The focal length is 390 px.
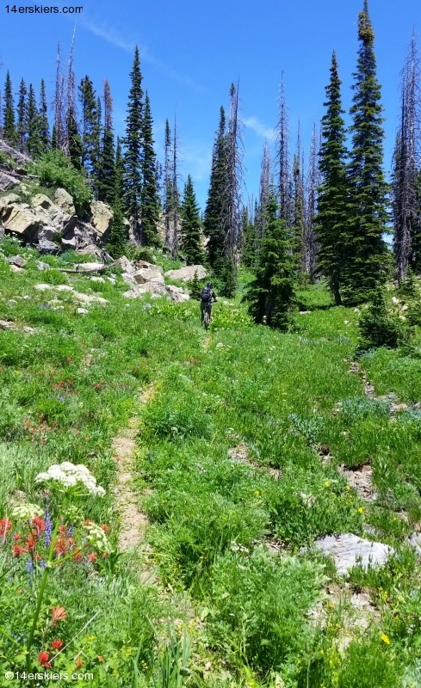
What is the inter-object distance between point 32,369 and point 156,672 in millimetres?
6935

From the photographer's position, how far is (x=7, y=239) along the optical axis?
21578 millimetres

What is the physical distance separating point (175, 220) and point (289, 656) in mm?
50647

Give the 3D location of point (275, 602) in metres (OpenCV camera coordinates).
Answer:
(0.52, 2.06, 3.08)

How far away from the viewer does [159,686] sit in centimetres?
248

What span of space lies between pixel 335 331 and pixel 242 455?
13.3m

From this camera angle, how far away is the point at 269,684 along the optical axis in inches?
110

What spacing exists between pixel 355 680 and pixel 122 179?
60409 millimetres

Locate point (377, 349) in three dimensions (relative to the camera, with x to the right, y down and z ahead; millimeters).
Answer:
(5754, 193, 13281)

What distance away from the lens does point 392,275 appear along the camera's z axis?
1464 inches

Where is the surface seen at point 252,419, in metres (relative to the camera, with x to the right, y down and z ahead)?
(0.84, 1.50, 7.65)

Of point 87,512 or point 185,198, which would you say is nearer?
point 87,512

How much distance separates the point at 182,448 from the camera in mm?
6180

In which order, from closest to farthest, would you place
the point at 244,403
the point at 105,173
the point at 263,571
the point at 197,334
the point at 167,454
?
the point at 263,571 < the point at 167,454 < the point at 244,403 < the point at 197,334 < the point at 105,173

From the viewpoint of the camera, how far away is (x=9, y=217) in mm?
22938

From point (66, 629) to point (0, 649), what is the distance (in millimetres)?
443

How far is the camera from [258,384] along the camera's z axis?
9.45 meters

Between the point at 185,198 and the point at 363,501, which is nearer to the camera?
the point at 363,501

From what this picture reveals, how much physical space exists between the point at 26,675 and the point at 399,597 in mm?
3046

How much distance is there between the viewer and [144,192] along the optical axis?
49375 millimetres

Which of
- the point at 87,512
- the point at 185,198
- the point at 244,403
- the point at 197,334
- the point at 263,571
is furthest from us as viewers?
the point at 185,198

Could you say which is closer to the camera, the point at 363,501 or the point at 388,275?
the point at 363,501

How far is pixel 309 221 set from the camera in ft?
198
